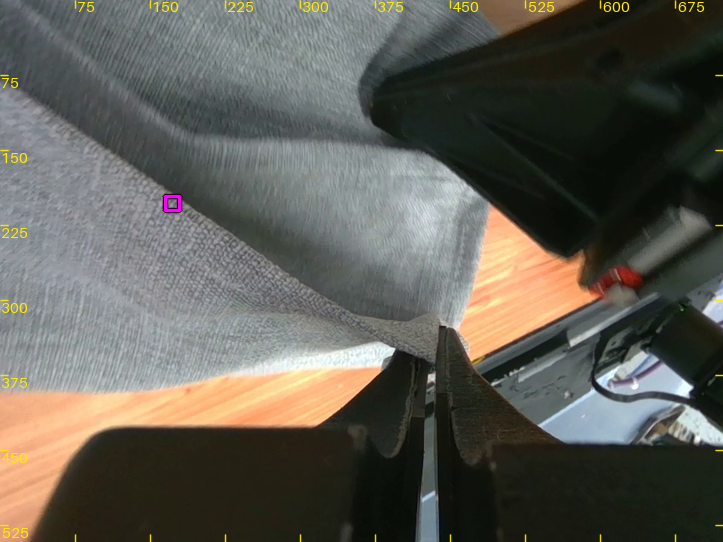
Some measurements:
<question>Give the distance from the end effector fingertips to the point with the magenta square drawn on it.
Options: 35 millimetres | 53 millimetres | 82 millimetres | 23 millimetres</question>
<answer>82 millimetres</answer>
